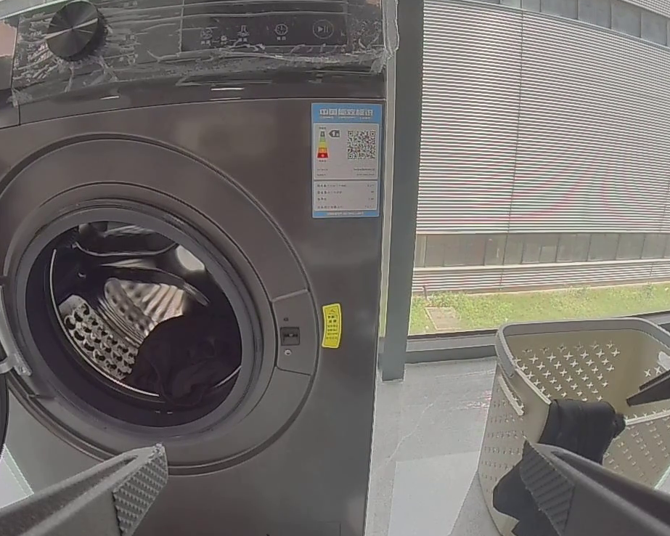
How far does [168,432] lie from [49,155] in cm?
37.3

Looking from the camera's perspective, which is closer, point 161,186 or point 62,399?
point 161,186

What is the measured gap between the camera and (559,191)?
104.5 centimetres

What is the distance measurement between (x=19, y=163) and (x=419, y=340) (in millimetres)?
1111

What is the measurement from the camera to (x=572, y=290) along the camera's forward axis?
1.192 meters

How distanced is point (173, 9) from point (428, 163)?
80.3 cm

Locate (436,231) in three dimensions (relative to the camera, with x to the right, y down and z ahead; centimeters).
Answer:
(29.2, -10.5, 106.2)

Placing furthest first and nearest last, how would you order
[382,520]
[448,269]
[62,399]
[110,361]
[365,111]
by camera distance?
[448,269]
[382,520]
[110,361]
[62,399]
[365,111]

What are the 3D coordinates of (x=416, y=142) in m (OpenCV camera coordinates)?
(0.192, -0.295, 0.855)

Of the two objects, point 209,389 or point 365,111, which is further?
point 209,389

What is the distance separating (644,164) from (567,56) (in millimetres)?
489

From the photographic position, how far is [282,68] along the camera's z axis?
0.313 metres

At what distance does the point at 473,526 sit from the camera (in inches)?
24.50

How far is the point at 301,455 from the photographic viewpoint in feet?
1.583

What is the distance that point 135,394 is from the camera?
1.691 feet

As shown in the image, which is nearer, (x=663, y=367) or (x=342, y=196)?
(x=342, y=196)

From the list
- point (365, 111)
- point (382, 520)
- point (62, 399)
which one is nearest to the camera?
point (365, 111)

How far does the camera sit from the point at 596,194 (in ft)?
3.486

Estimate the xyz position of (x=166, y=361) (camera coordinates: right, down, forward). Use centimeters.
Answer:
(-25.1, 14.0, 52.9)

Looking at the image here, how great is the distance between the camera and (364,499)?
0.532m

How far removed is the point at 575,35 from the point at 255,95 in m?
1.074

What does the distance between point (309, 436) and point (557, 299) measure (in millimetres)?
1093

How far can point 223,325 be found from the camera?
0.561m
